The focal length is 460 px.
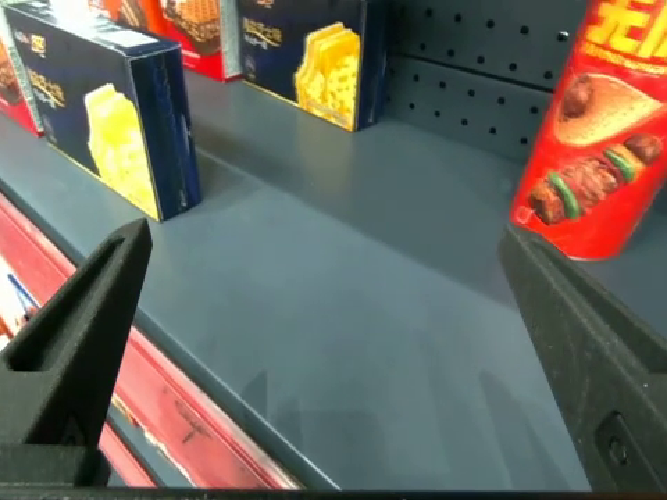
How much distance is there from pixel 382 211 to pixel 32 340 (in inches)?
9.18

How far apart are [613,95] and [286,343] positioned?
191mm

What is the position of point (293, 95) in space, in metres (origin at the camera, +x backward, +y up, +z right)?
(-0.445, 0.153, -0.040)

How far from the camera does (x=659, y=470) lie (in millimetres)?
73

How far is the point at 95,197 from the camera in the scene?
29.6 centimetres

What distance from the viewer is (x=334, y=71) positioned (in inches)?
15.76

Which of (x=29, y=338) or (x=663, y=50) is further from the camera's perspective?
(x=663, y=50)

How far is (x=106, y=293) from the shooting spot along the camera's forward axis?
0.089 meters

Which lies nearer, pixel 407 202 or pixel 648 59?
pixel 648 59

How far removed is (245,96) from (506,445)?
0.387m

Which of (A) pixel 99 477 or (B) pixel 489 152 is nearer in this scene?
(A) pixel 99 477

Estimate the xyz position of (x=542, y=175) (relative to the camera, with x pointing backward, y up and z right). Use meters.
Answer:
(-0.266, 0.042, 0.117)

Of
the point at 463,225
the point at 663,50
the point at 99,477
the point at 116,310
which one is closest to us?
the point at 99,477

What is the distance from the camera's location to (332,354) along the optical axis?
0.210 metres

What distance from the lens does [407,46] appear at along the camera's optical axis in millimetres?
406

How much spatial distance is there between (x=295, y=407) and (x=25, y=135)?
13.45 inches

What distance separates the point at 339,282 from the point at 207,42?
35.8 cm

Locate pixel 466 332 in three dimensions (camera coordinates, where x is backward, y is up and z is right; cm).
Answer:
(-22.3, -4.0, 6.3)

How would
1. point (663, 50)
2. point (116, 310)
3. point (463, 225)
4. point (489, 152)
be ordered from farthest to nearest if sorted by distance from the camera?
point (489, 152) → point (463, 225) → point (663, 50) → point (116, 310)

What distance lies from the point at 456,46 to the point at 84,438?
0.389 m

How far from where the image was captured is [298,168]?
335 mm

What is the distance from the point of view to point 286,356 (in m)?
0.208

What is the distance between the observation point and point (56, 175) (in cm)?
31.6
